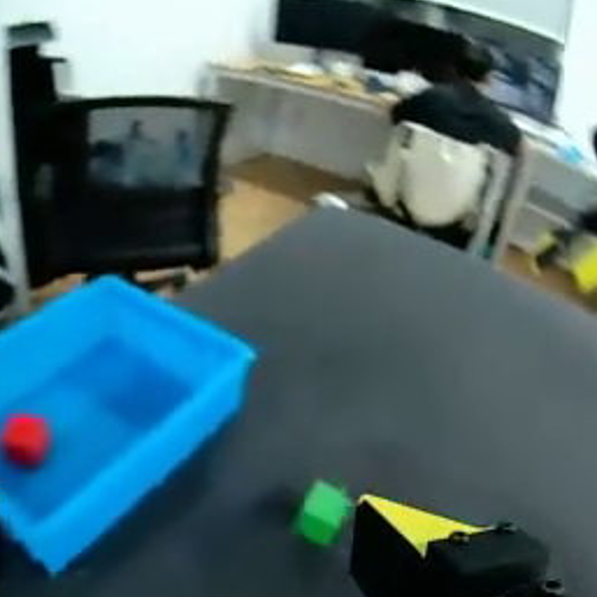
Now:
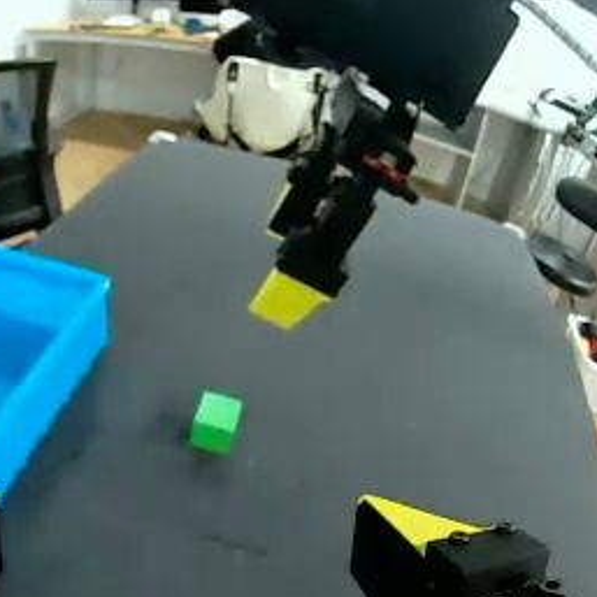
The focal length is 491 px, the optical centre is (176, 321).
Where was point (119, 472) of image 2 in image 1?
[217, 543]
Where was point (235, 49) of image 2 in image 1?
[412, 116]
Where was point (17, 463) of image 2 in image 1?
[119, 511]
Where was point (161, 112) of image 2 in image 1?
[333, 167]
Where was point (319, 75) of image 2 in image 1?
[490, 153]
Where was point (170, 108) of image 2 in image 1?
[343, 164]
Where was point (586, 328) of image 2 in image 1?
out of view
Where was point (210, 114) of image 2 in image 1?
[380, 178]
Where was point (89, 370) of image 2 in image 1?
[214, 434]
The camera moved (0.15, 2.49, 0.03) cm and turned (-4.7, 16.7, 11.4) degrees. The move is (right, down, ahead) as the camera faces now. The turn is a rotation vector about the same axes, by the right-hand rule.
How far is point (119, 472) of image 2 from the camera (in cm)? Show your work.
Match in image 1: (217, 543)
Lens distortion: too large to triangulate
Estimated depth ~ 33.7 cm
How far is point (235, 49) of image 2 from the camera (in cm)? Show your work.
Match in image 1: (412, 116)
Lens distortion: too large to triangulate
Estimated depth ~ 181.7 cm
